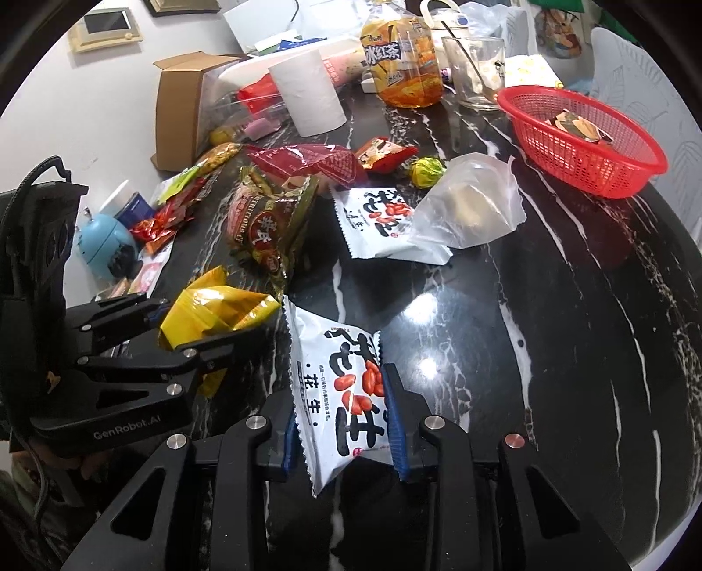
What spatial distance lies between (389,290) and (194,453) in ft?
0.43

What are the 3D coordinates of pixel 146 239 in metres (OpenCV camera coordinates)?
(-0.286, -0.087, 0.304)

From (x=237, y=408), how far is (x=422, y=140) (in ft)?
0.98

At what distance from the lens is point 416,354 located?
0.13 m

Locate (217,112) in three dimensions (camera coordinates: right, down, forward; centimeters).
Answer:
(-25.1, -36.7, 39.1)

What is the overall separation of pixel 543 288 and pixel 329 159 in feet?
0.52

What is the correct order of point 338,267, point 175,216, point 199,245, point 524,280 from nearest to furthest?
point 524,280
point 338,267
point 199,245
point 175,216

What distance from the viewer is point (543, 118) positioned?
0.606 ft

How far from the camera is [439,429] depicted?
72 millimetres

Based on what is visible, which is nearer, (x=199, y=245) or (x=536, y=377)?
(x=536, y=377)

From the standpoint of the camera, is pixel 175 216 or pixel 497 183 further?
pixel 175 216

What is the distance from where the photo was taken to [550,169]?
0.529ft

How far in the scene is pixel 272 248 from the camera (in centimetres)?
16.7

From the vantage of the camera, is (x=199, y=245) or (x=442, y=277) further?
(x=199, y=245)

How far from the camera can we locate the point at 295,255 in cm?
18.3

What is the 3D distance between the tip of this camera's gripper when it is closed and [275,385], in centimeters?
4.8

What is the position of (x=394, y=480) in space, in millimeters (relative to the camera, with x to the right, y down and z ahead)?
(22, 82, 102)

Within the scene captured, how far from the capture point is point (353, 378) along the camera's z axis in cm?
9.5

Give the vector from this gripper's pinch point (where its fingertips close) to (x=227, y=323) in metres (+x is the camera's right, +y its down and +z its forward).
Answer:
(-0.067, -0.024, 0.012)

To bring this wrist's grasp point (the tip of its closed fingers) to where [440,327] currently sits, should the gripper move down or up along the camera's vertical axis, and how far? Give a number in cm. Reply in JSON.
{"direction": "up", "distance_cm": 2.2}

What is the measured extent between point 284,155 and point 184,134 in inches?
15.46

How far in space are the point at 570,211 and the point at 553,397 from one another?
14.2 cm

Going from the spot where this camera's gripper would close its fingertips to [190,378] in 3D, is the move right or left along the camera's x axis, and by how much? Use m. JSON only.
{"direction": "left", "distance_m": 0.072}

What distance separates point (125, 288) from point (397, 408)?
1.215 feet

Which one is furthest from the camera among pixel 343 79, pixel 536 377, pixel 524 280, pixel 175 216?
pixel 343 79

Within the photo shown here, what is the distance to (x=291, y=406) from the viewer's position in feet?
0.28

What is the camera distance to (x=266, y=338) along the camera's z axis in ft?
0.55
